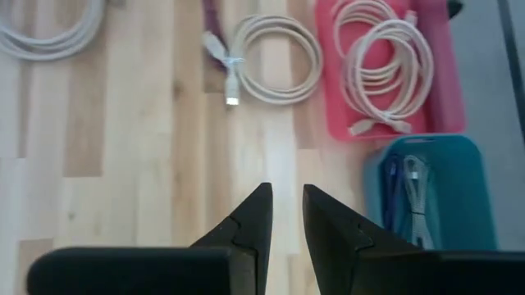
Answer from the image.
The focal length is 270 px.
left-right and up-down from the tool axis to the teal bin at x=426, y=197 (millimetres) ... right: 241, down: 156
